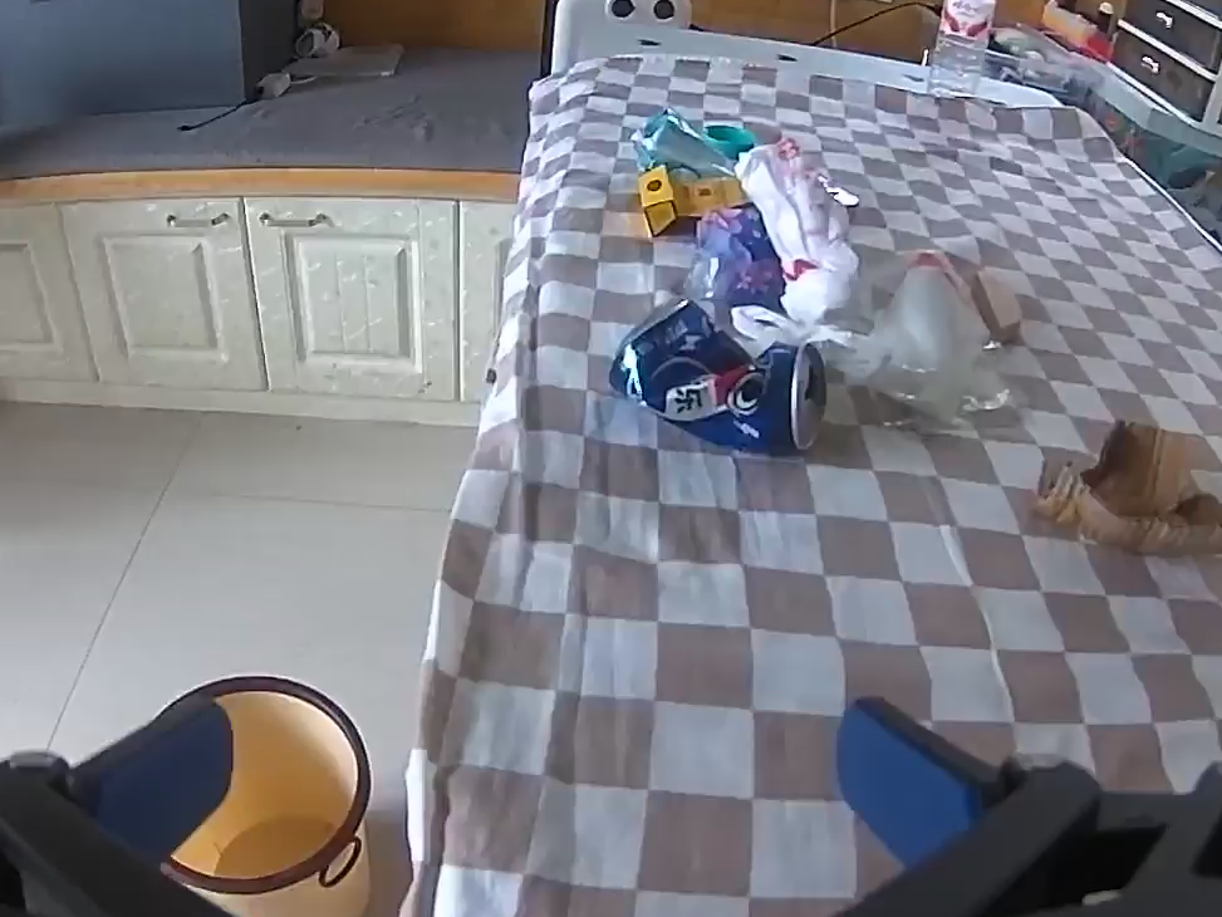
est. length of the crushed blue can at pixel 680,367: 10.6 centimetres
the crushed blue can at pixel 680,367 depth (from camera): 46.8 centimetres
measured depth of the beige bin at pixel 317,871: 76.9 centimetres
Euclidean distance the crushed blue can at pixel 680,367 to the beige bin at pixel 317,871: 57.5 centimetres
